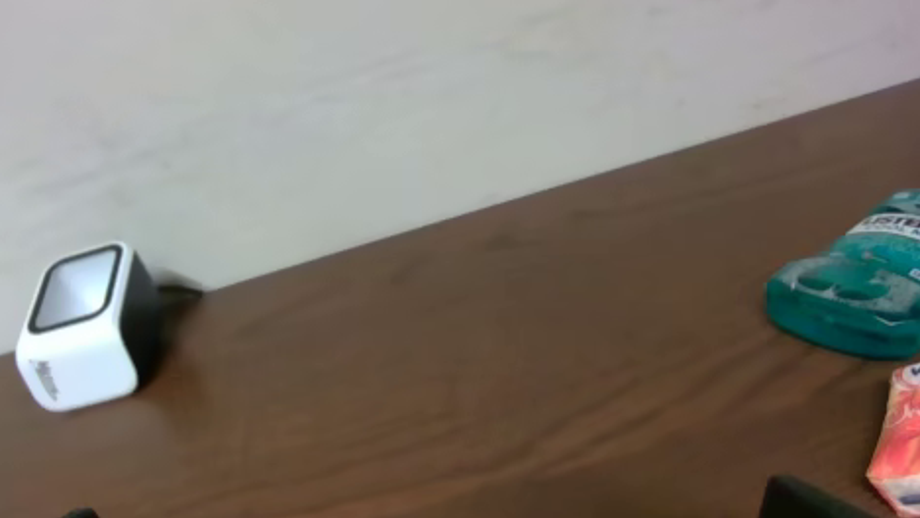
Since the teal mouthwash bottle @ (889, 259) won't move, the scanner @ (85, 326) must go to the right in the image to meet it.
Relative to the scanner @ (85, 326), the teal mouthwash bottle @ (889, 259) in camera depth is closer.
